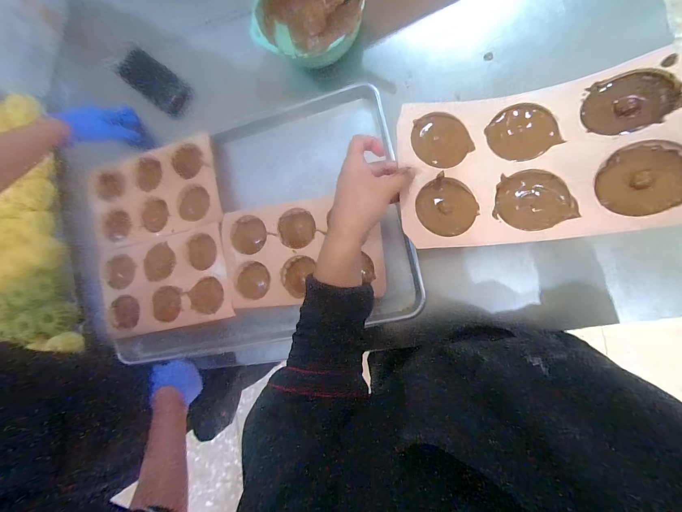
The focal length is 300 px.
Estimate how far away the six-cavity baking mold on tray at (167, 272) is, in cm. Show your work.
Opposite edges: (101, 292), (226, 269)
True size ≈ 23.4 cm
Size in pixels = sqrt((226 - 101)^2 + (292 - 269)^2) = 127 px
Depth = focal length * true size / size in pixels = 300 * 23.4 / 127 = 55.3 cm
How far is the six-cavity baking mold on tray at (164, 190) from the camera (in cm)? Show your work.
Opposite edges: (91, 208), (216, 175)
True size ≈ 24.2 cm
Size in pixels = sqrt((216 - 91)^2 + (208 - 175)^2) = 129 px
Depth = focal length * true size / size in pixels = 300 * 24.2 / 129 = 56.3 cm
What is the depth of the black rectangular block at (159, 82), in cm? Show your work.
Opposite edges: (124, 57), (187, 107)
True size ≈ 16.9 cm
Size in pixels = sqrt((187 - 124)^2 + (107 - 57)^2) = 80 px
Depth = focal length * true size / size in pixels = 300 * 16.9 / 80 = 63.4 cm
